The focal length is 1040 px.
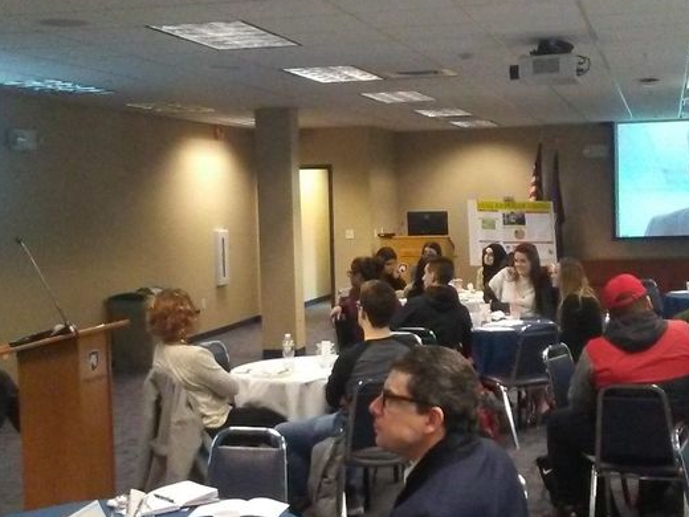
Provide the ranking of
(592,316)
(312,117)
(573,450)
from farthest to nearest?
(312,117)
(592,316)
(573,450)

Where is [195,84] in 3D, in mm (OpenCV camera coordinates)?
(-1323, -1549, 9330)

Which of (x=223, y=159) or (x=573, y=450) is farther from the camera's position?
(x=223, y=159)

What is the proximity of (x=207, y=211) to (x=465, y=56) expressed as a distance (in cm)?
621

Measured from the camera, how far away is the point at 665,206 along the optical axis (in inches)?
578

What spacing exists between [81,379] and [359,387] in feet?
4.15

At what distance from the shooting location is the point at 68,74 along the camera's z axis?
852cm

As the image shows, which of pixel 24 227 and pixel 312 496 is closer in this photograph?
pixel 312 496

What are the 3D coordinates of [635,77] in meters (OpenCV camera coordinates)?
(2.73, -1.70, 9.70)

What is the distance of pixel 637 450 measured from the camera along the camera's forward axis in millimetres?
4575

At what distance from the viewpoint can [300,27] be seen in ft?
21.6

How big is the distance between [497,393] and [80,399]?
347 centimetres

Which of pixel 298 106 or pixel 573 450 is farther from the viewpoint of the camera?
pixel 298 106

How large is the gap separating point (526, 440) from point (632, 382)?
2.67 m

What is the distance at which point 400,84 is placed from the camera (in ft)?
32.0

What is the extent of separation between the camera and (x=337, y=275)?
15153 millimetres

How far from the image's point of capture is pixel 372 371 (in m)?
5.00

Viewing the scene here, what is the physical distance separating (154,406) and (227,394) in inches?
13.5

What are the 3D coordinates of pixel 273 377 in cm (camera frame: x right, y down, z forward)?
(-39, 65, 573)

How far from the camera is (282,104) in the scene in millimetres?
11074

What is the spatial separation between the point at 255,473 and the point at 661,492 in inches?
108

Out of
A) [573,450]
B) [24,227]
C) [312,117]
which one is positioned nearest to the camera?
[573,450]

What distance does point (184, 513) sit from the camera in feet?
10.4
